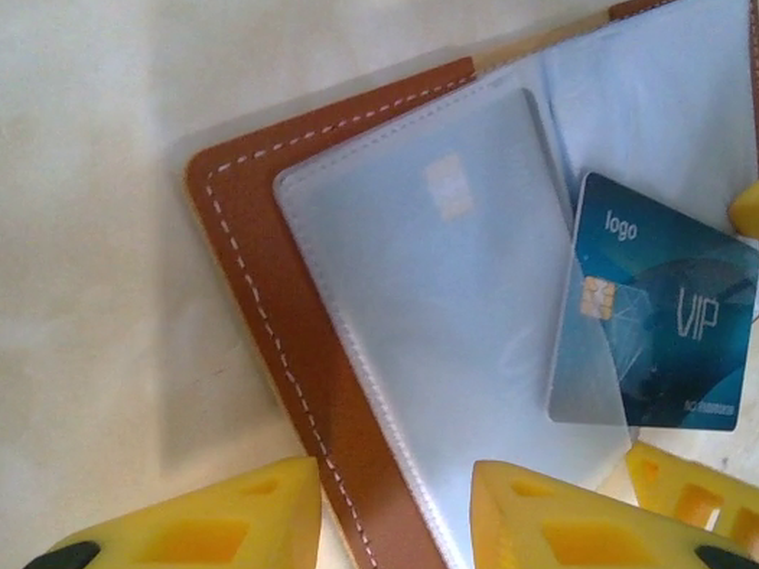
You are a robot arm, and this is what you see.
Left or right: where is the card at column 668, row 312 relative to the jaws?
right

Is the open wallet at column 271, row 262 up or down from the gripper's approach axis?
up

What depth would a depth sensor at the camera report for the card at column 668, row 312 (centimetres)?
14.0

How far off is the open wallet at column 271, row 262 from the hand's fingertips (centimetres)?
4.3

